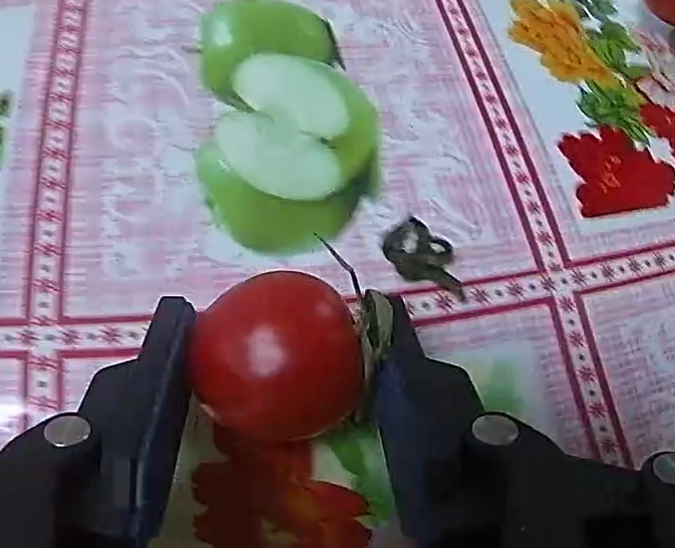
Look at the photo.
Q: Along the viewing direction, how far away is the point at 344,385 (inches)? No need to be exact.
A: Maybe 4 inches.
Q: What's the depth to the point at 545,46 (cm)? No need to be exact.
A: That's 19 centimeters.
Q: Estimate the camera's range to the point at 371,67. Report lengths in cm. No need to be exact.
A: Somewhere near 17 centimeters.
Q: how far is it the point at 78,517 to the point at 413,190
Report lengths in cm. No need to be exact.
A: Around 11 centimeters, point to point.
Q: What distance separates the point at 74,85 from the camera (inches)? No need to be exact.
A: It's 6 inches away.
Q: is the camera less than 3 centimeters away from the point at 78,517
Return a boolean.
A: false
